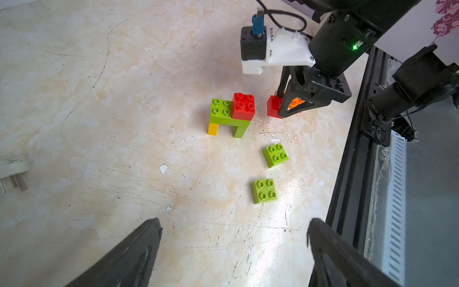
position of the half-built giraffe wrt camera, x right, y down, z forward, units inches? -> (0.0, -1.2, 9.7)
